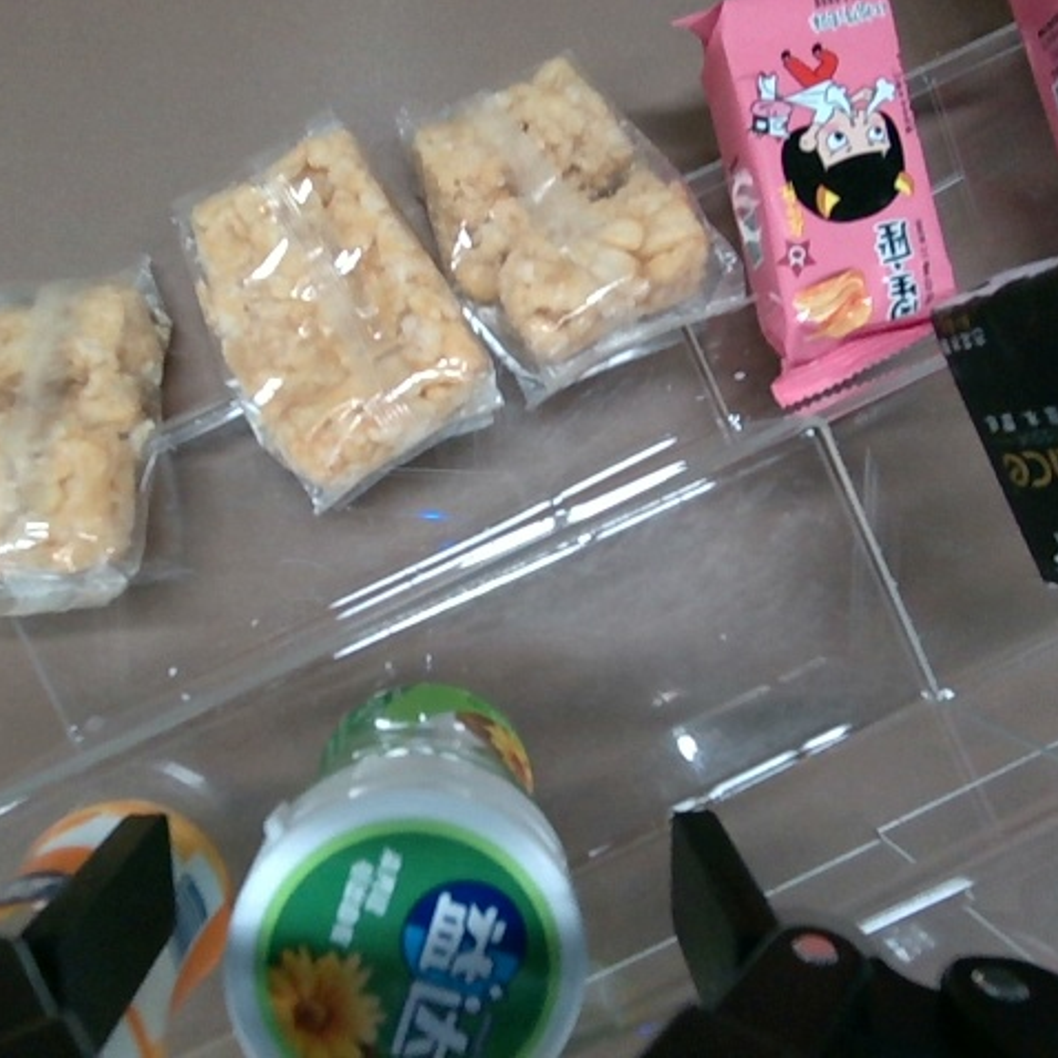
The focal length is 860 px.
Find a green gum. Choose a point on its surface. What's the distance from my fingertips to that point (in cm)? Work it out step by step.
Where the fingertips would meet: pixel (429, 821), depth ≈ 15.5 cm
Green gum: pixel (408, 937), depth ≈ 12.6 cm
Ahead = object depth - fingertip depth = 12.6 - 15.5 = -2.9 cm
Right of the fingertips ≈ -0.1 cm
Down from the fingertips ≈ 0.7 cm
Straight-line distance = √(ahead² + right² + down²) = √((-2.9)² + (-0.1)² + 0.7²) = 3.0 cm
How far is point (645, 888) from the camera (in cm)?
29.7
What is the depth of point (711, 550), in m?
0.297
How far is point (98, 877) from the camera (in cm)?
11.6
